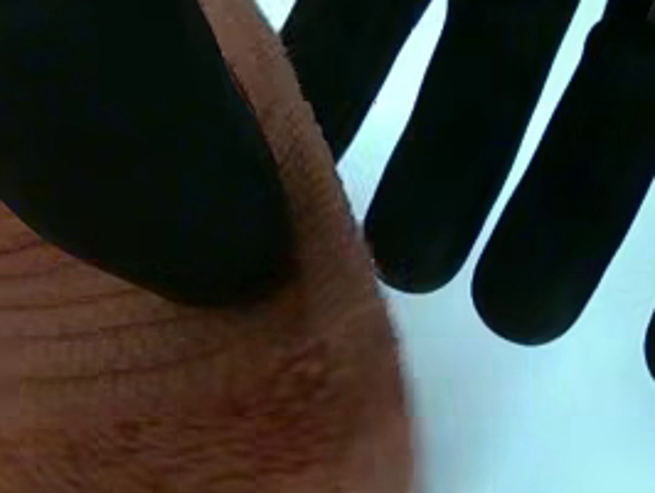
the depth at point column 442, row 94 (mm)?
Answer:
136 millimetres
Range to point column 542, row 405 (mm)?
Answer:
259 millimetres
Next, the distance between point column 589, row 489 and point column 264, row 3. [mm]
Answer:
160 millimetres
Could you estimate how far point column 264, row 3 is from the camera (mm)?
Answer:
278 millimetres
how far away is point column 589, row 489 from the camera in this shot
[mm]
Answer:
254 millimetres
